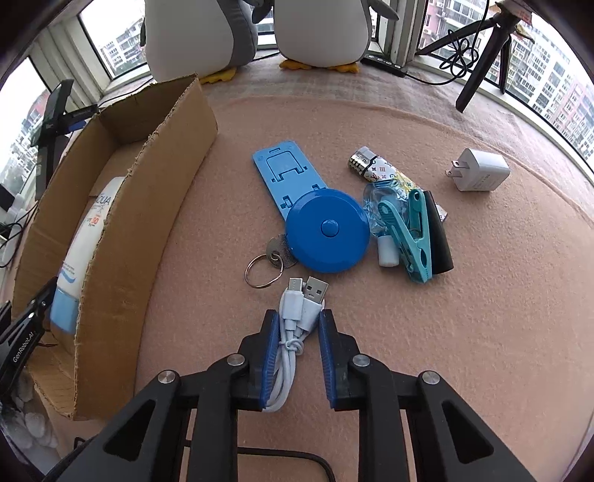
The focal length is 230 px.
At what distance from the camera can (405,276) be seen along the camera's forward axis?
0.434ft

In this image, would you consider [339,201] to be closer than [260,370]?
No

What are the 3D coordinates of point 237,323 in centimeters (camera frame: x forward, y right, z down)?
(12.9, -3.6, 4.0)

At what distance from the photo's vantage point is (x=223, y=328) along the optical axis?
12.9 centimetres

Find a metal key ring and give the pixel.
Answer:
[262, 273]

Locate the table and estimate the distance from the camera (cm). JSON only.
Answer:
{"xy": [483, 297], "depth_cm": 12.3}

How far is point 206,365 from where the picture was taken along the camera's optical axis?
12.2cm

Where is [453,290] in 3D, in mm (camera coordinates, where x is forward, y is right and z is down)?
(127, 104, 22)

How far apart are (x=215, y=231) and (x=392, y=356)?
0.458 ft

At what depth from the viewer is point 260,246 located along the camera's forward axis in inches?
5.69

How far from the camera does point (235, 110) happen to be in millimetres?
197

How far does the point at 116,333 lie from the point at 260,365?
9.4 cm

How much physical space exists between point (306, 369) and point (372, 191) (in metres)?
0.116

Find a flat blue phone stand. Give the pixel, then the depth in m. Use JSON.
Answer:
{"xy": [282, 167], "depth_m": 0.158}

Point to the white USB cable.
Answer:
[295,326]

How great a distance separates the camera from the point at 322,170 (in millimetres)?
162

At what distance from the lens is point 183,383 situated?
0.222ft

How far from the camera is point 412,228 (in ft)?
0.407

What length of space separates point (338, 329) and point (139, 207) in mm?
135

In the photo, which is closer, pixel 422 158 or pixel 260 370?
pixel 260 370

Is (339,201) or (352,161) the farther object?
(352,161)
